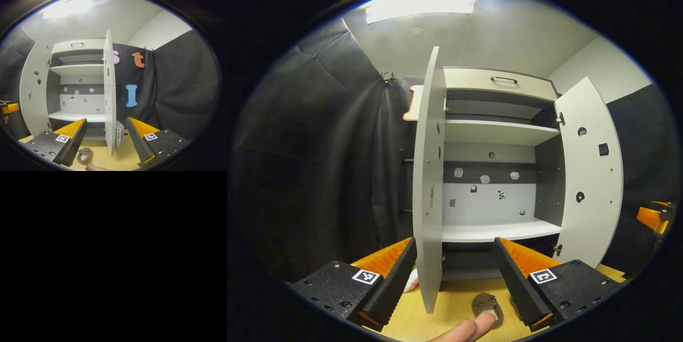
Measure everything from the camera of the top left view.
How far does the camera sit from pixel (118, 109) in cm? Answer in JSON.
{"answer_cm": 88}
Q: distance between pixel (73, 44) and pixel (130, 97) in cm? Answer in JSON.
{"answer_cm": 91}
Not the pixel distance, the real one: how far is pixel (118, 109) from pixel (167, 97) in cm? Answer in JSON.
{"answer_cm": 69}
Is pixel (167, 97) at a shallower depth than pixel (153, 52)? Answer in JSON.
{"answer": true}
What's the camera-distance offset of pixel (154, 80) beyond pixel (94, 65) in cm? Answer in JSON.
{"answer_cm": 50}
